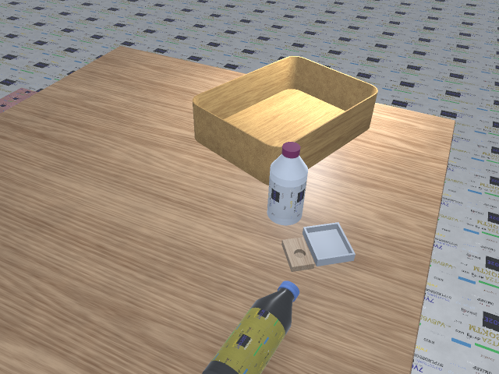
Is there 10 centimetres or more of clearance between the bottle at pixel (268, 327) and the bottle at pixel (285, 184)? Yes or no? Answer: yes
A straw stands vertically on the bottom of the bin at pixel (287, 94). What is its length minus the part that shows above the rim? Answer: about 9 centimetres
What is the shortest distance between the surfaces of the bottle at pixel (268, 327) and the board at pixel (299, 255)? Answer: about 5 centimetres
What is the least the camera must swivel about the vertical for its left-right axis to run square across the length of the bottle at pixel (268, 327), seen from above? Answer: about 31°
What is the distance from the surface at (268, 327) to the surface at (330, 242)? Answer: about 24 centimetres
